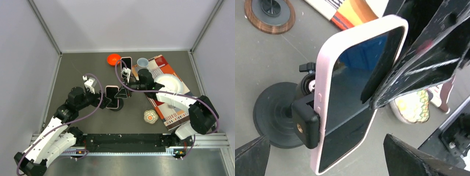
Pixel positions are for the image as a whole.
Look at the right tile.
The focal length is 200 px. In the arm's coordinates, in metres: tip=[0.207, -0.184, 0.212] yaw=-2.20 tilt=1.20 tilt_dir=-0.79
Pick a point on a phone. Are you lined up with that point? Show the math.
Phone: at (352, 94)
Spot straight below the gripper: (321, 142)
Gap right in the picture ≈ 0.012 m
Gap up in the picture ≈ 0.030 m
Picture right, in the arm's axes = (cos(yaw), sin(yaw)) = (cos(-2.20), sin(-2.20)) = (-0.589, -0.808)
Picture up, in the arm's axes = (-sin(yaw), cos(yaw)) = (0.808, -0.589)
Move = gap right × picture right + gap up × picture up = 0.012 × (-0.589, -0.808) + 0.030 × (0.808, -0.589) = (0.017, -0.027) m
Goal = tip + move = (0.207, -0.184) + (0.017, -0.027) = (0.224, -0.211) m
Distance to move = √(0.017² + (-0.027)²) = 0.032 m
Lined up (within 0.02 m)? 0.032 ≥ 0.02, so no
